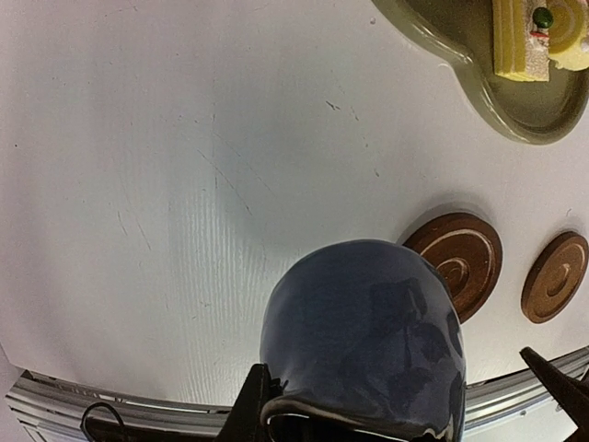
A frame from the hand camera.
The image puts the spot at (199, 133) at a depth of 18.1 centimetres.
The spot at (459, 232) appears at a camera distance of 20.8 centimetres.
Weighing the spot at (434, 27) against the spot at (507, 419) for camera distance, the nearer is the spot at (434, 27).
